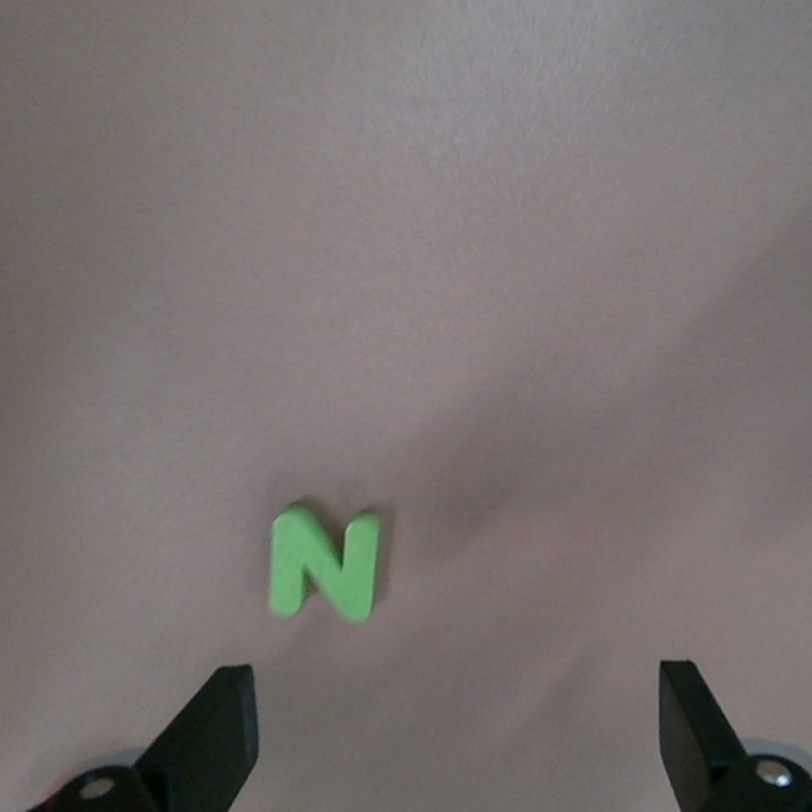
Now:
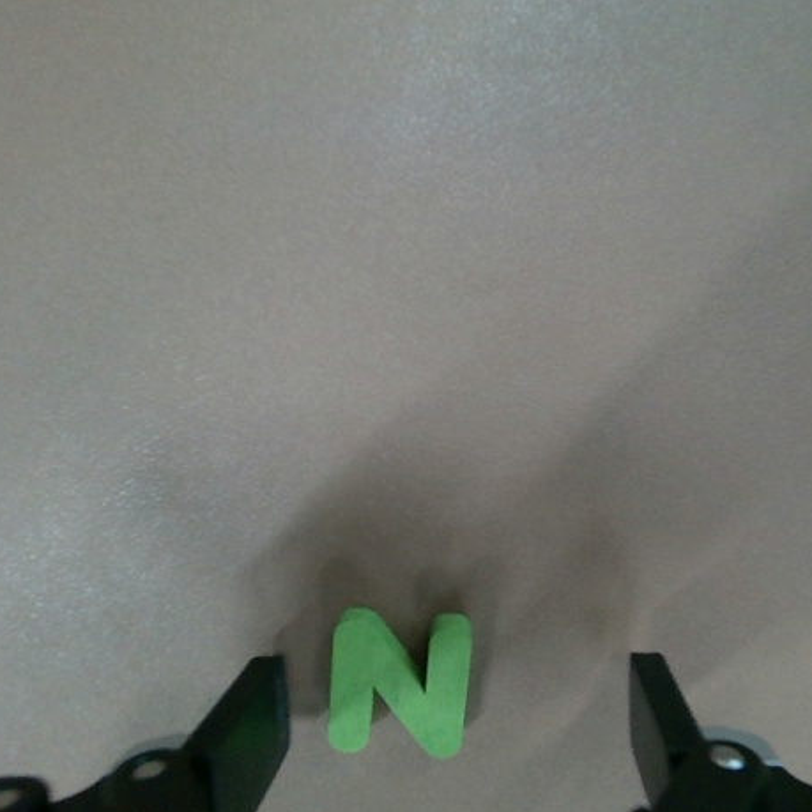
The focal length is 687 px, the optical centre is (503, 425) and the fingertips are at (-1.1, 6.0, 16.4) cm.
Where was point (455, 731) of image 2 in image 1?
[366, 599]
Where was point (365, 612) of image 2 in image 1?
[297, 511]
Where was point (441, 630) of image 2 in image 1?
[355, 528]
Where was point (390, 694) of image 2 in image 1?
[315, 572]
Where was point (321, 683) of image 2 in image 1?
[263, 565]
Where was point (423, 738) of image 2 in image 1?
[342, 604]
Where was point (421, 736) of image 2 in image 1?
[341, 603]
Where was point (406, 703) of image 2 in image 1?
[327, 579]
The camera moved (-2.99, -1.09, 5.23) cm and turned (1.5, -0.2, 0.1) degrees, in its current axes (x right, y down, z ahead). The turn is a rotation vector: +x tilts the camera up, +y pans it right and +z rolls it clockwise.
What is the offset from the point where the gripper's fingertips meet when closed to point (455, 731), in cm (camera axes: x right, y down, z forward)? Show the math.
Same point in image 1: (366, 599)
Lens distortion: small
With the camera's turn undone = (366, 599) rotated by (-1.5, 0.2, -0.1) degrees = (368, 618)
Shift in y = 618 - 731 = -113 px
Pixels from centre = 618 - 425 = 193 px
Depth = (focal length × move down - pixels from centre × move ahead) / shift = (687 × (-1.09) - 193 × 5.23) / (-113) = (-748.83 - 1009.39) / (-113) = -1758.22 / (-113) = 15.6 cm
Right of the camera = (x - centre x) × depth / focal length = (455 - 503) × 15.6 / 687 = -1.1 cm
Down from the camera = (y - centre y) × depth / focal length = (731 - 425) × 15.6 / 687 = 6.9 cm
From the fingertips = (right, down, depth) - fingertips = (-1.1, 6.9, 15.6) - (-1.1, 6.0, 16.4) = (0.0, 0.9, -0.8) cm
Between the fingers? yes
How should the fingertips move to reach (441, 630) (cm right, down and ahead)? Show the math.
Same point in image 1: (355, 528)
Lens distortion: small
With the camera's turn undone = (355, 528) rotated by (-1.5, 0.2, -0.1) degrees = (357, 547)
Shift in x = 357 - 441 = -84 px
Pixels from centre = 357 - 503 = -146 px
Depth = (focal length × move right - pixels from centre × move ahead) / shift = (687 × (-2.99) - (-146) × 5.23) / (-84) = (-2054.13 - (-763.58)) / (-84) = -1290.55 / (-84) = 15.4 cm
Right of the camera = (x - centre x) × depth / focal length = (441 - 503) × 15.4 / 687 = -1.4 cm
Down from the camera = (y - centre y) × depth / focal length = (630 - 425) × 15.4 / 687 = 4.6 cm
From the fingertips = (right, down, depth) - fingertips = (-1.4, 4.6, 15.4) - (-1.1, 6.0, 16.4) = (-0.3, -1.4, -1.0) cm
Between the fingers? maybe
